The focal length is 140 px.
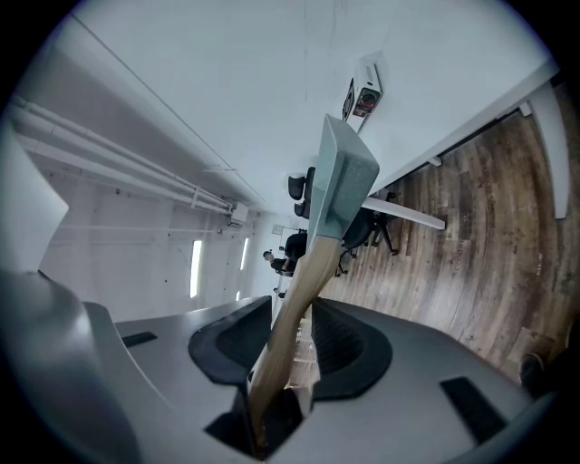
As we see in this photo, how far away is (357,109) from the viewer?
0.411 metres

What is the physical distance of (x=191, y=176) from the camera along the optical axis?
2490 millimetres

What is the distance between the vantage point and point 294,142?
3.733ft

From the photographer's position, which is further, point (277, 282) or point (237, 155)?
point (277, 282)

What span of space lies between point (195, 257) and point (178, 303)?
68.12 inches

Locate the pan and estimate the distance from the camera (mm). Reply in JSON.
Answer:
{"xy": [343, 177], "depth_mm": 78}

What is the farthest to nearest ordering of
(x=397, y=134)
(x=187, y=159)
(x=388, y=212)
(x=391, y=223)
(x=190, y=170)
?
1. (x=190, y=170)
2. (x=187, y=159)
3. (x=391, y=223)
4. (x=388, y=212)
5. (x=397, y=134)

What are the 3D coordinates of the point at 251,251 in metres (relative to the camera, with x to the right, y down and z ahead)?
(-1.778, 0.867, 5.678)

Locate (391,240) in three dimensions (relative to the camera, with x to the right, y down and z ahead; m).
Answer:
(1.065, 0.103, 1.311)

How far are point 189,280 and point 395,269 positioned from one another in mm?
3303

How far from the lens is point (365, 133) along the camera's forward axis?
485 mm

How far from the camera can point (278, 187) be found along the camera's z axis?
8.403 feet

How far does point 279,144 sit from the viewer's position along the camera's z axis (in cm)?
120.4

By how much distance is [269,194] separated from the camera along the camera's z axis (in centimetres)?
324.1

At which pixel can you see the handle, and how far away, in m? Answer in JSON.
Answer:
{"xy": [294, 291], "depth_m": 0.095}

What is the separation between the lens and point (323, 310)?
0.083m

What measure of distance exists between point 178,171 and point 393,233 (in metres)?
3.805

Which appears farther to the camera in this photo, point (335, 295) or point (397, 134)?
point (335, 295)

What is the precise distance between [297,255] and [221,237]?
3246mm
